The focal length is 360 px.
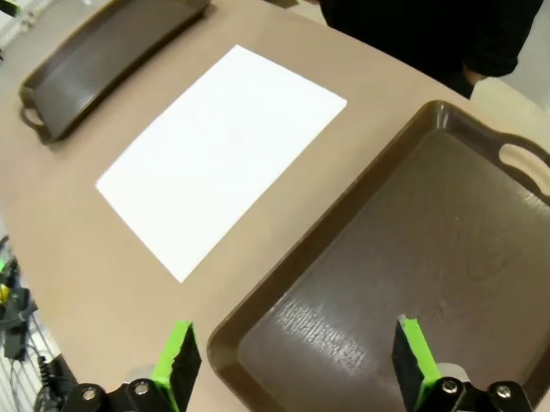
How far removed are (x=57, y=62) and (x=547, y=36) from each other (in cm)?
236.3

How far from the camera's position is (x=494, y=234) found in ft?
1.072

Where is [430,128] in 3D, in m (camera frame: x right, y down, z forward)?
(0.181, -0.093, 0.389)

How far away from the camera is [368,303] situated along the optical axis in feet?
1.081

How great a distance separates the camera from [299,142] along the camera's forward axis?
42.8 centimetres

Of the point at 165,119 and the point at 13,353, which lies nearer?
the point at 165,119

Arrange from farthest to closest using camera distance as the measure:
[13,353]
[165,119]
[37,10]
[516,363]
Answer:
[37,10]
[13,353]
[165,119]
[516,363]

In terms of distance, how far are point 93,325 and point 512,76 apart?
1.924 metres

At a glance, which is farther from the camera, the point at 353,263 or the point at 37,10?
the point at 37,10

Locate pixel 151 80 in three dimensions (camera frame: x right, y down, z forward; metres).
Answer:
(-0.202, -0.204, 0.539)

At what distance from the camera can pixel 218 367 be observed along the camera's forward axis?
314 mm

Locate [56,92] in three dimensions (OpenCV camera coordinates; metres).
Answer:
(-0.433, -0.226, 0.596)

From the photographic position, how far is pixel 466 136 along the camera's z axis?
0.373 meters

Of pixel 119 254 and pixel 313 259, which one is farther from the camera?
pixel 119 254

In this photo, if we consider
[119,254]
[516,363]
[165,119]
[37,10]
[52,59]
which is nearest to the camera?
[516,363]

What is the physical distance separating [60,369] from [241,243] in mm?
447

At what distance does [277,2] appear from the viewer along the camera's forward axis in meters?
1.929

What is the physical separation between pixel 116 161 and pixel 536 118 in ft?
5.556

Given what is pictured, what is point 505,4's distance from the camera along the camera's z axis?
0.400 m

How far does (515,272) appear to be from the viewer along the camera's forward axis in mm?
305

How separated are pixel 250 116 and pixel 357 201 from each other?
0.188 m

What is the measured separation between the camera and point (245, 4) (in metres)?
0.575

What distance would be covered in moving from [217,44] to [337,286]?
0.424 m
